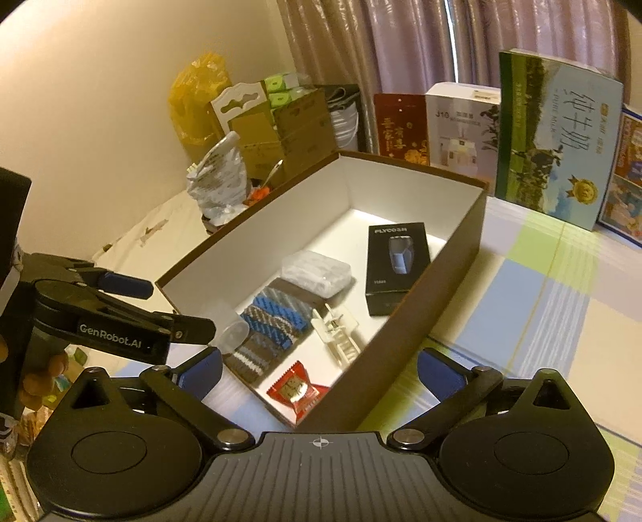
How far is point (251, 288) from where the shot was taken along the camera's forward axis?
1.372 feet

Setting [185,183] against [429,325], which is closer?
[429,325]

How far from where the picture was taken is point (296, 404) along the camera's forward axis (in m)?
0.28

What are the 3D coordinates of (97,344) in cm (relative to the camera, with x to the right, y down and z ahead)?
(-11.4, 3.5, 11.9)

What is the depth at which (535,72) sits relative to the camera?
0.26 metres

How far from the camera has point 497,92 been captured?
366mm

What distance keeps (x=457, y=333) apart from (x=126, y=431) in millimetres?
331

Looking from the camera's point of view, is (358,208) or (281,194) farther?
(358,208)

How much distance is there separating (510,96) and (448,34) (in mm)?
998

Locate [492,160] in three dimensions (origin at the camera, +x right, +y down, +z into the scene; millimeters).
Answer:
(290, -195, 418)

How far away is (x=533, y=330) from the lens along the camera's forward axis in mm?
285

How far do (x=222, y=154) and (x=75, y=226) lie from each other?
90.9 cm

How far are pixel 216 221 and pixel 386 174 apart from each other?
0.80 metres

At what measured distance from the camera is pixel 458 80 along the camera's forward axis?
3.357 feet

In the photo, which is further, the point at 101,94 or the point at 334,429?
the point at 101,94

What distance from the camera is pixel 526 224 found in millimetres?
400

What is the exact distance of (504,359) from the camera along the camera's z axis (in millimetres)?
274
